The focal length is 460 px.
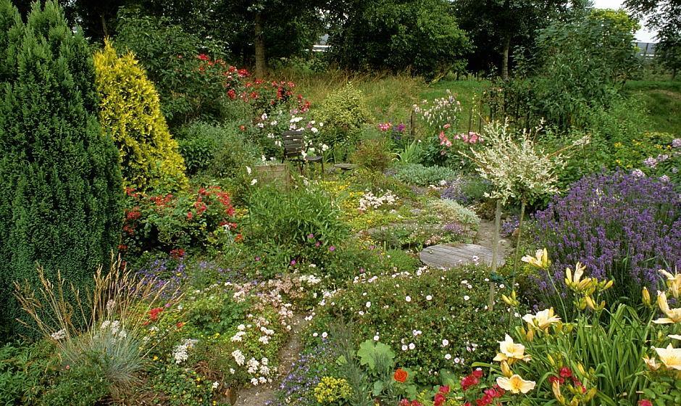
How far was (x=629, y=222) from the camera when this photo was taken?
3.29 m

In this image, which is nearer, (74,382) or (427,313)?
(74,382)

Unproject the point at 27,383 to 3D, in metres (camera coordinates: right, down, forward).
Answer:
(-1.75, 1.01, 2.56)

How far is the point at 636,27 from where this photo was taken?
49.9ft

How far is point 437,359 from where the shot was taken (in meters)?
2.87

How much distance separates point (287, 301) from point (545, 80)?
710 cm

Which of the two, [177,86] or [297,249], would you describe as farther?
[177,86]

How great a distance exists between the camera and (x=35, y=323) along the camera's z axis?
3213mm

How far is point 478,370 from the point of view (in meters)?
1.91

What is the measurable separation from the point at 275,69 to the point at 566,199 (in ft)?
48.9

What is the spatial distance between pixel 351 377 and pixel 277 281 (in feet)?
6.18

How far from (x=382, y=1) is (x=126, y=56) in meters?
13.6

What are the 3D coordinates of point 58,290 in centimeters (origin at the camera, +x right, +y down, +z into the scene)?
(-198, 61, 323)

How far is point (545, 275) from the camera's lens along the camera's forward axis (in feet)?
10.5

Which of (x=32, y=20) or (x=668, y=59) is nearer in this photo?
(x=32, y=20)

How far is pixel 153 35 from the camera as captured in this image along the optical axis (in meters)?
8.07

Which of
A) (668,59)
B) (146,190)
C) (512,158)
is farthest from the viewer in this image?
(668,59)

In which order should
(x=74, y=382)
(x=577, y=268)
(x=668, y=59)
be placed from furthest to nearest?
(x=668, y=59) > (x=74, y=382) > (x=577, y=268)

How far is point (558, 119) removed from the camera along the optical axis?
818 cm

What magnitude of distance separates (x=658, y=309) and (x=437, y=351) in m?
1.23

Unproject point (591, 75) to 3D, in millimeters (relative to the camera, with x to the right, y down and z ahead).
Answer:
(4401, -2229, 8055)

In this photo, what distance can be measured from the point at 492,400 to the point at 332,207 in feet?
10.1

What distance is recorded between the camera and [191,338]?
316 cm
